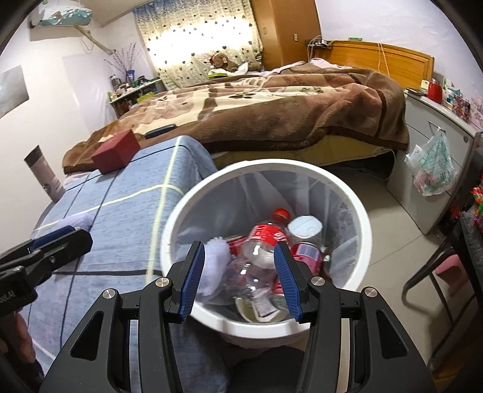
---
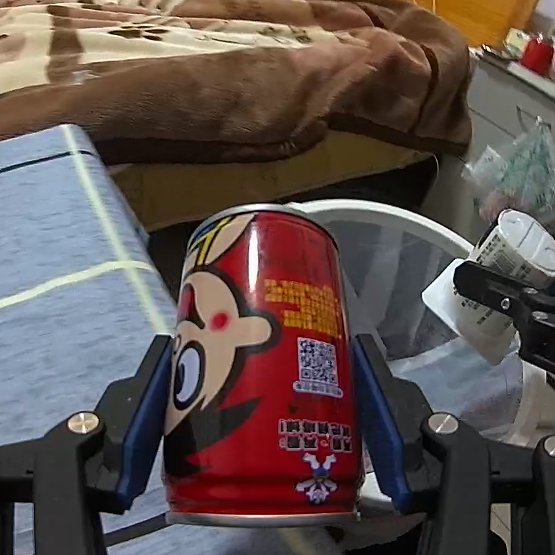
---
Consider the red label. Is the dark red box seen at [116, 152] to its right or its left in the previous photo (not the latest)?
left
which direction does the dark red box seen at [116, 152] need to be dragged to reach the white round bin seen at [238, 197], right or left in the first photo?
right
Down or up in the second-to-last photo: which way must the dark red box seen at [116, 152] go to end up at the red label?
down
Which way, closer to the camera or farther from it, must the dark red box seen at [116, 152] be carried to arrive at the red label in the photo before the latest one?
closer
